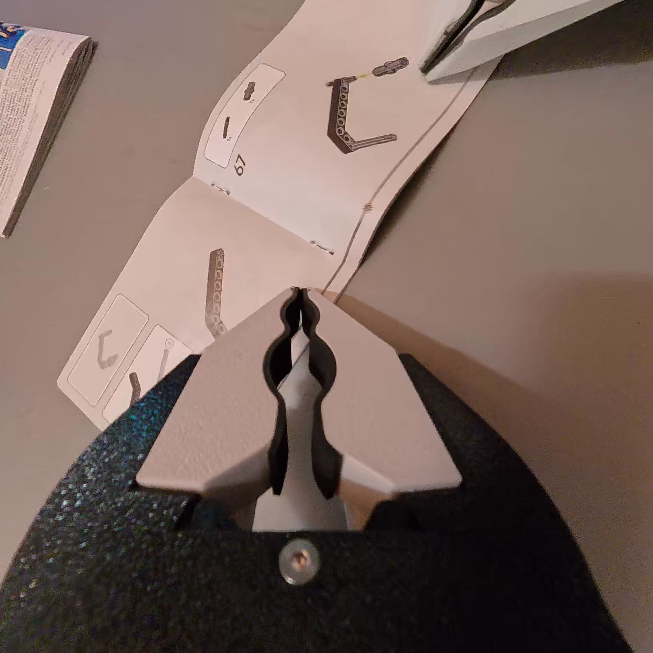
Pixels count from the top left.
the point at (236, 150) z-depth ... 6.5 inches
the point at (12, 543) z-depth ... 6.5 inches
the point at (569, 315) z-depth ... 5.2 inches
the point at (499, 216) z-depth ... 5.6 inches
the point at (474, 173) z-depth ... 5.8 inches
